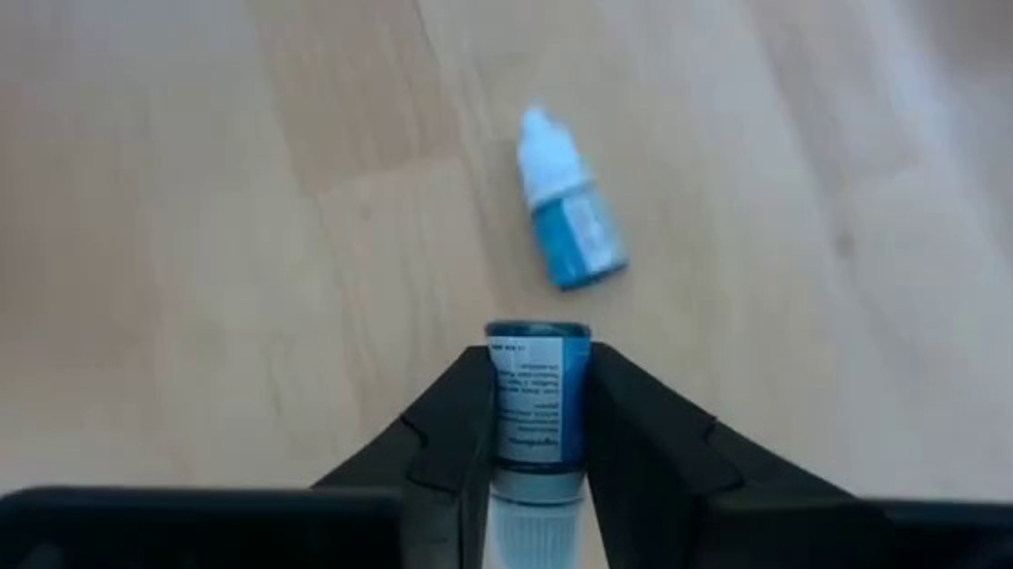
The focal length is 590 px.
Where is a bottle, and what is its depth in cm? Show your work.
Position in the image: (577, 235)
Edges: (531, 108), (593, 281)
Apparent size = √((593 - 531)² + (281 - 108)²) = 184 px
Actual size ≈ 4.9 cm
Depth = focal length × actual size / apparent size = 590 × 4.9 / 184 = 15.7 cm
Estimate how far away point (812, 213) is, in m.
0.171
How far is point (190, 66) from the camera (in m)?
0.163
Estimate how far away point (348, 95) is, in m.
0.165
